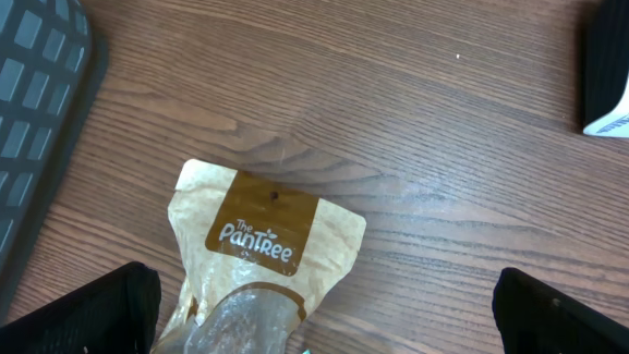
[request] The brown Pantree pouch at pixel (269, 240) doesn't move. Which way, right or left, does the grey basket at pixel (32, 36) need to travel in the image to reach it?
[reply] Right.
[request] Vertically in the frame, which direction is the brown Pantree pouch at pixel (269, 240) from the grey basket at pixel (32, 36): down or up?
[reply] Down.
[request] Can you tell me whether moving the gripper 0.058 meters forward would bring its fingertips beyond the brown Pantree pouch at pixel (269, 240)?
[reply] No.
